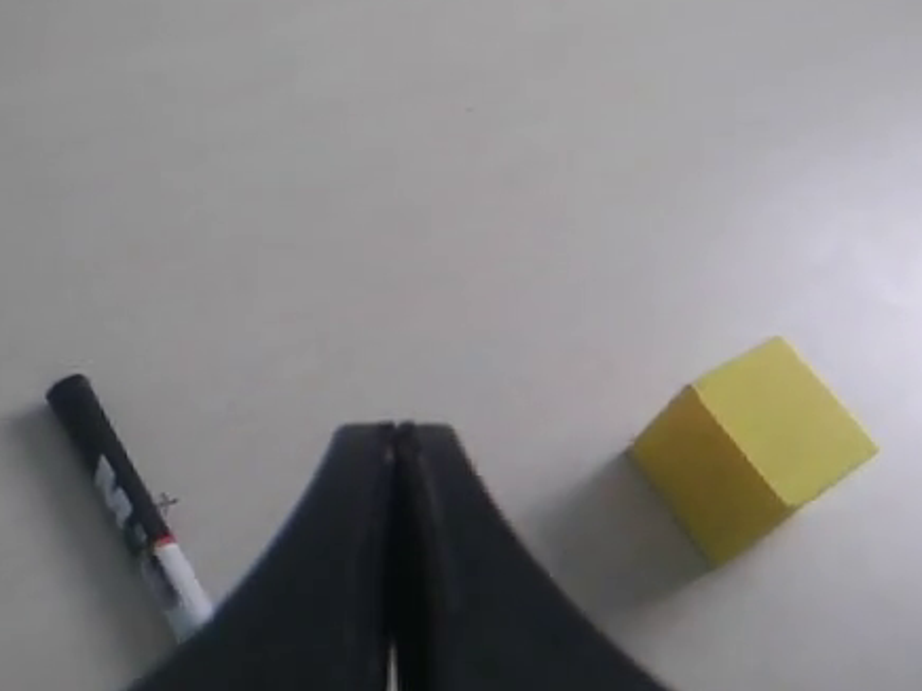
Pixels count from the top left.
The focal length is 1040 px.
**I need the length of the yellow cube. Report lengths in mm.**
81 mm

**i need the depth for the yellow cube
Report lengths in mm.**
396 mm

